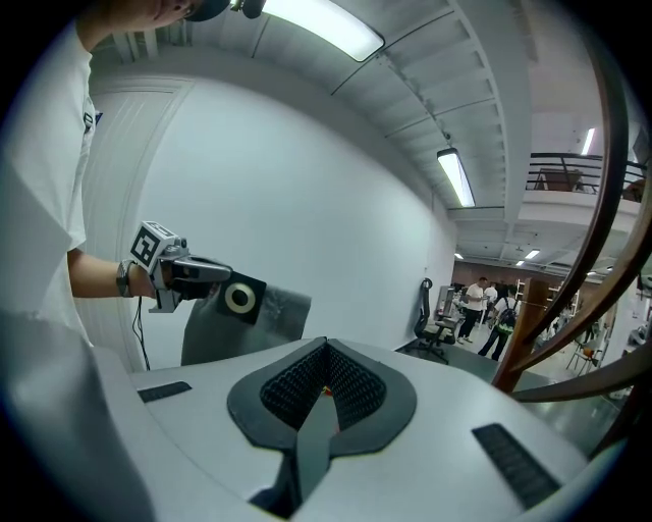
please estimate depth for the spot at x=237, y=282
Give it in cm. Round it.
Around 28 centimeters.
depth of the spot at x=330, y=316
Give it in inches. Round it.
Roughly 46 inches from the viewpoint.
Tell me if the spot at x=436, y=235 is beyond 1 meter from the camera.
yes
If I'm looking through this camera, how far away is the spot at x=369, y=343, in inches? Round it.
Its depth is about 59 inches.
